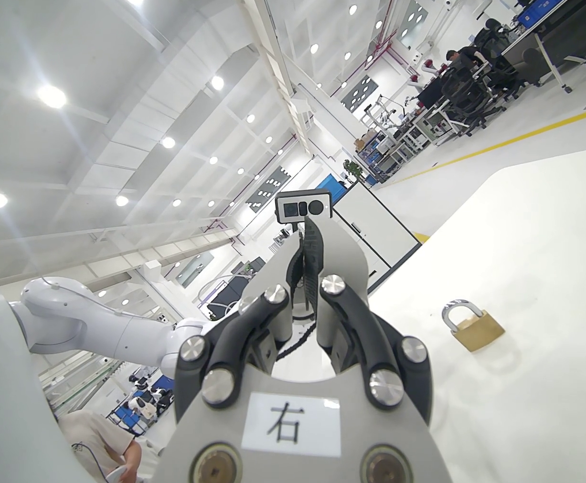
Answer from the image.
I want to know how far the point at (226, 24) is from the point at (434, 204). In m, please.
3.41 m

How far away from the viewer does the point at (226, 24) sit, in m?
2.52 m

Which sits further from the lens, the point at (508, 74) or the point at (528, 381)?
the point at (508, 74)

